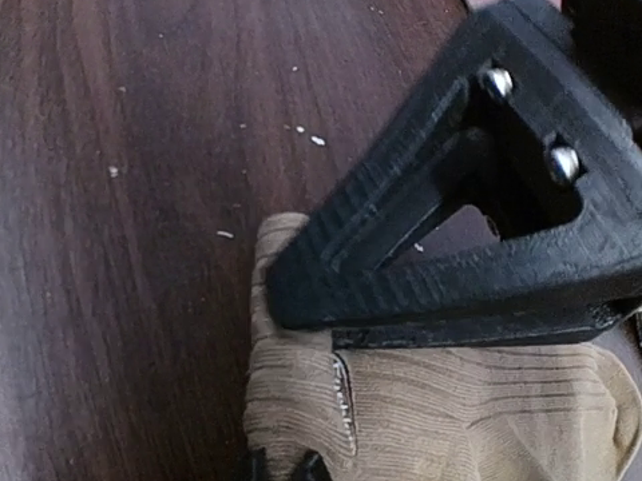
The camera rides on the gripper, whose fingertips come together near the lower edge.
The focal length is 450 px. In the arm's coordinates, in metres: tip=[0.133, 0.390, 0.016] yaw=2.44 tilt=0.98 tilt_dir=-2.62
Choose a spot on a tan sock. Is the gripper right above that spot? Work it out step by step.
Tan sock: pixel (452, 450)
Going straight down, the gripper lands at: (281, 471)
Error right in the image ≈ 0.062 m
Error up in the image ≈ 0.000 m
Image right, in the arm's axes = (cos(yaw), sin(yaw)) = (cos(2.44), sin(2.44)) = (-0.764, 0.645)
Image up, in the arm's axes = (-sin(yaw), cos(yaw)) = (-0.645, -0.764)
Move = error right · image right + error up · image up = 0.062 · (-0.764, 0.645) + 0.000 · (-0.645, -0.764) = (-0.047, 0.040) m
Goal = tip + move = (0.133, 0.390) + (-0.047, 0.040) = (0.086, 0.430) m
Distance to move = √((-0.047)² + 0.040²) = 0.062 m
Lined up (within 0.02 m)? 0.062 ≥ 0.02, so no
